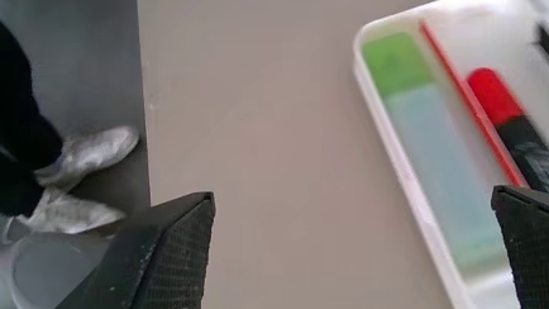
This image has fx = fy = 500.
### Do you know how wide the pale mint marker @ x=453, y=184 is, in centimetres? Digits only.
2.3

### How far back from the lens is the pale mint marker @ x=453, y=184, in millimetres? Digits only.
198

